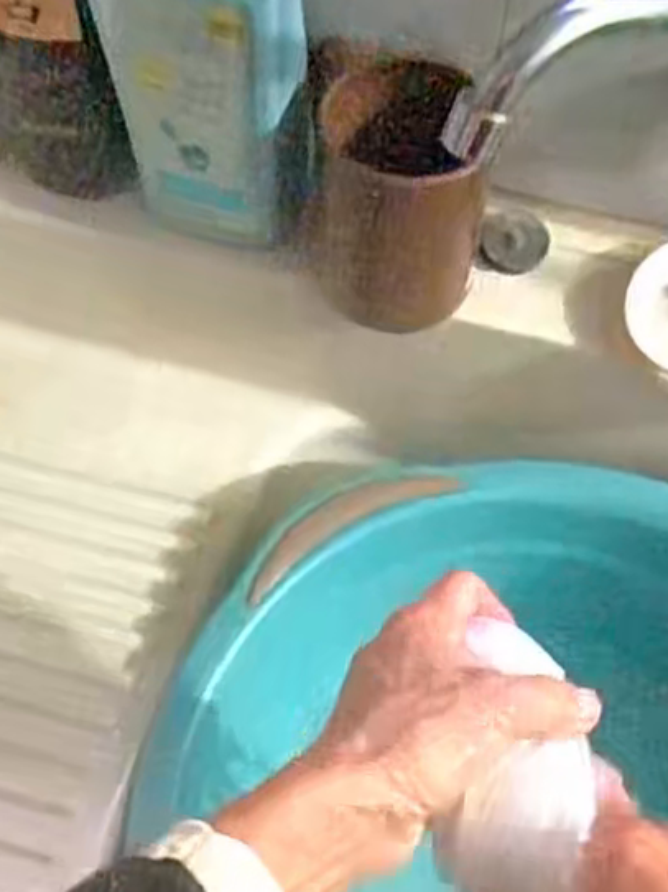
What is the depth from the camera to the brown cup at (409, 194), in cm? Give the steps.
Edge pixels: (405, 57), (391, 333)
Real span parallel to the image plane ≈ 13.6 cm
Apparent span = sqrt((405 - 391)^2 + (333 - 57)^2) = 276 px
Focal length ≈ 1120 px
Depth = focal length * real span / apparent span = 1120 * 13.6 / 276 = 55.2 cm
